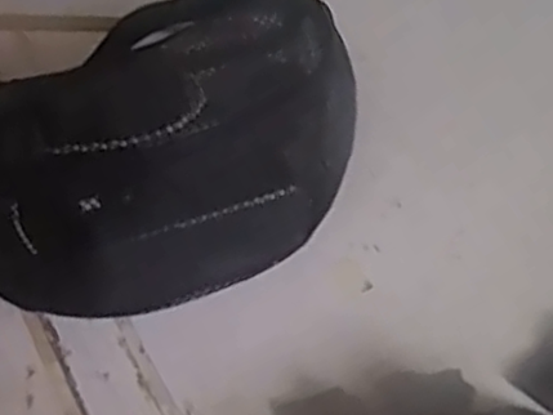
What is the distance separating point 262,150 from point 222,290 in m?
0.094

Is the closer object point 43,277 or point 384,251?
point 43,277

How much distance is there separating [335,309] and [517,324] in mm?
102

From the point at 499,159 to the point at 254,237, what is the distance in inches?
7.39

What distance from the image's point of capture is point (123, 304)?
1.653ft

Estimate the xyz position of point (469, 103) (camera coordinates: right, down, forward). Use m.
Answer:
(0.136, -0.073, 0.630)

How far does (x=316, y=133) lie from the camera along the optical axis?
500 millimetres

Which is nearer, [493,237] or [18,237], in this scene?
[18,237]

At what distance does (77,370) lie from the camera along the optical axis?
494 mm

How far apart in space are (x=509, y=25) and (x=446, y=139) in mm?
138

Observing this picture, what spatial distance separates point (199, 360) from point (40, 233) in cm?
11.3

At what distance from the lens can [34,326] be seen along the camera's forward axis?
0.505 m

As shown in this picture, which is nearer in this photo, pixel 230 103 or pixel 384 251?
pixel 230 103

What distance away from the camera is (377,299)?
52.4 centimetres

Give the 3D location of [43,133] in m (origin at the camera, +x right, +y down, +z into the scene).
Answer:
(-0.121, -0.038, 0.452)

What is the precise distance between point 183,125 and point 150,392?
0.151 metres

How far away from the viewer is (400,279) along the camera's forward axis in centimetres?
53.3

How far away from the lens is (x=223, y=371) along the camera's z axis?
1.621 ft

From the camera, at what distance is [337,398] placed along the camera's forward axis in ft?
1.571

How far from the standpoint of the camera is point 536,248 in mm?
544

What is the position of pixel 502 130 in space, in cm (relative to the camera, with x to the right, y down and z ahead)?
(15.4, -5.3, 61.4)
